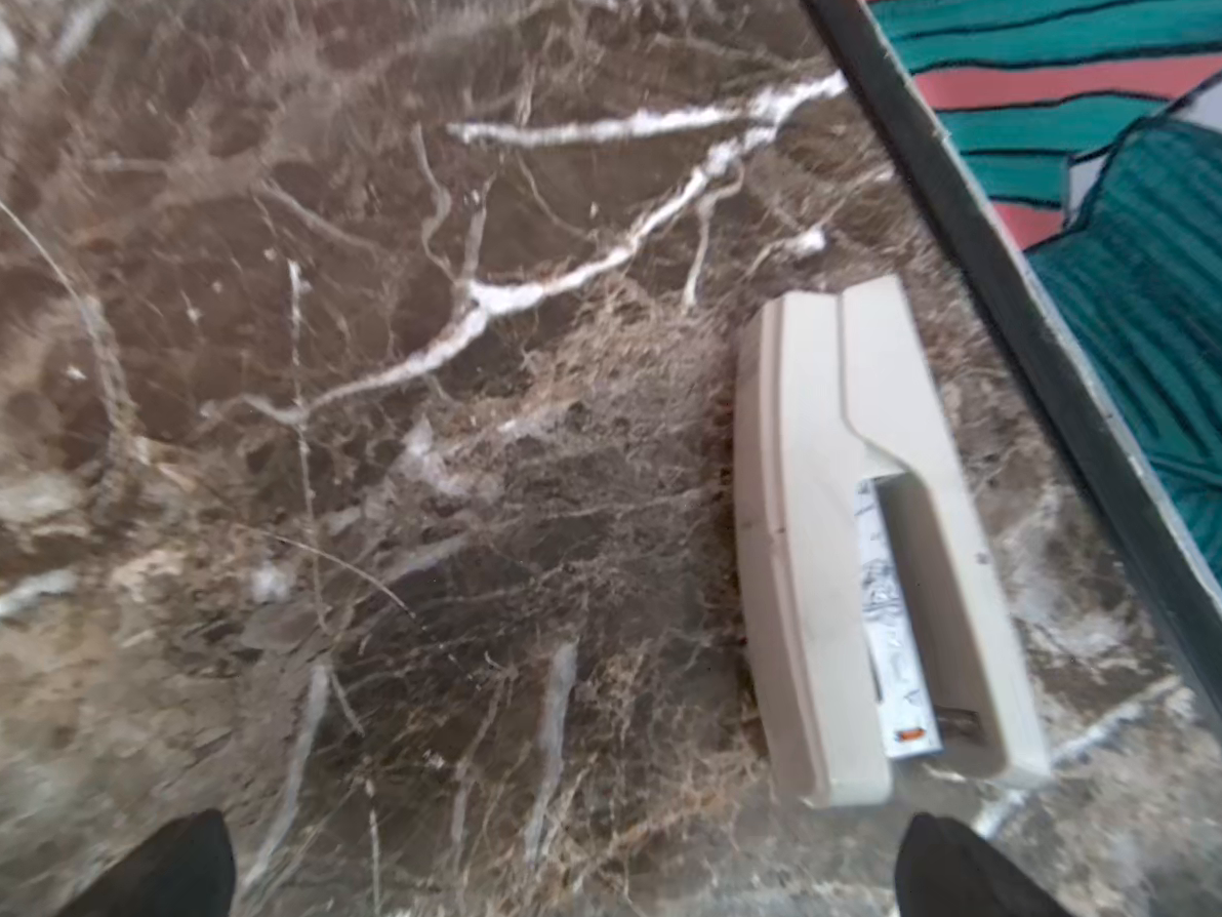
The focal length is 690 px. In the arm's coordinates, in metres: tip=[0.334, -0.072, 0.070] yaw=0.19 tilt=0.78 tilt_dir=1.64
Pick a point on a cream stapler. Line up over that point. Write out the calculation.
Cream stapler: pixel (878, 541)
Going straight down, the gripper lands at: (529, 795)
Gap right in the picture ≈ 0.071 m
Gap up in the picture ≈ 0.050 m
Picture right, in the arm's axes = (cos(yaw), sin(yaw)) = (cos(0.19), sin(0.19)) = (0.982, 0.189)
Picture up, in the arm's axes = (-sin(yaw), cos(yaw)) = (-0.189, 0.982)
Move = gap right × picture right + gap up × picture up = 0.071 × (0.982, 0.189) + 0.050 × (-0.189, 0.982) = (0.060, 0.063) m
Target = tip + move = (0.334, -0.072) + (0.060, 0.063) = (0.394, -0.009) m
Length of the move = √(0.060² + 0.063²) = 0.087 m
Lined up to begin with (within 0.02 m)? 0.087 ≥ 0.02, so no
